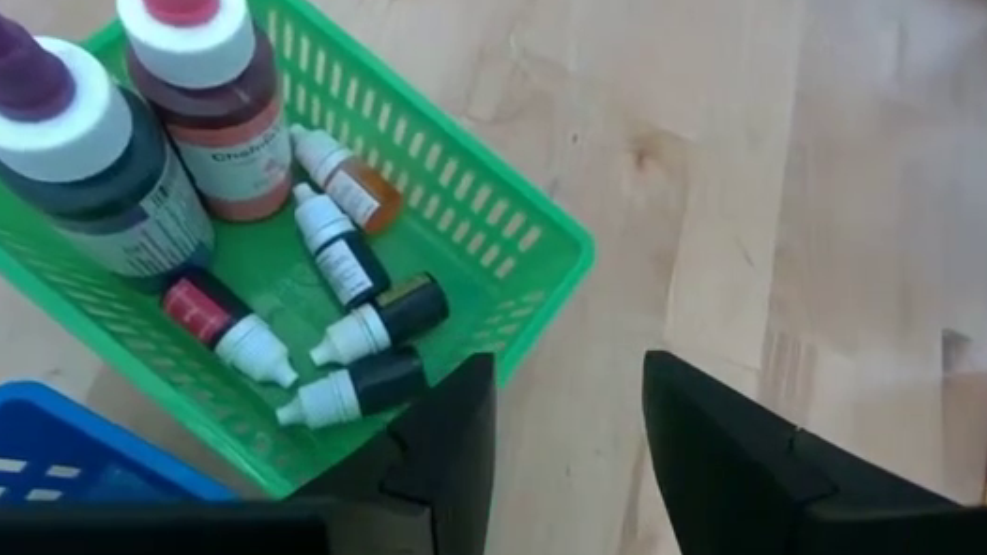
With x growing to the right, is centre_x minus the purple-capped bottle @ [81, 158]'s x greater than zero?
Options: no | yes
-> yes
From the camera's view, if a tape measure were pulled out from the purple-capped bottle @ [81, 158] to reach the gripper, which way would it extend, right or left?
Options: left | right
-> right
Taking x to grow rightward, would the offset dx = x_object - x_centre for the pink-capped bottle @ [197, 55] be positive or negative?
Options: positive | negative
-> negative
